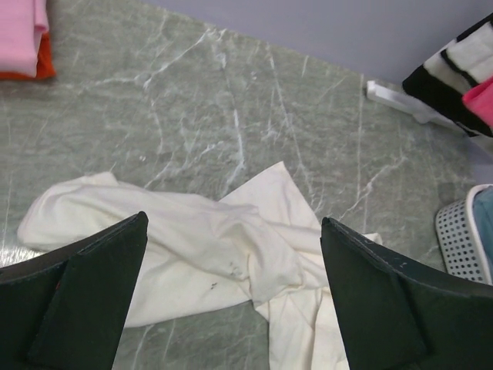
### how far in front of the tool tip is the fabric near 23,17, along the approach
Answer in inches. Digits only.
10.2

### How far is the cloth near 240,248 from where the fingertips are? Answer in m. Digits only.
0.222

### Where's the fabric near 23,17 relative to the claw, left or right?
left

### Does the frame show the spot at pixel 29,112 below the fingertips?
no

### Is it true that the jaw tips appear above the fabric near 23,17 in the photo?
no

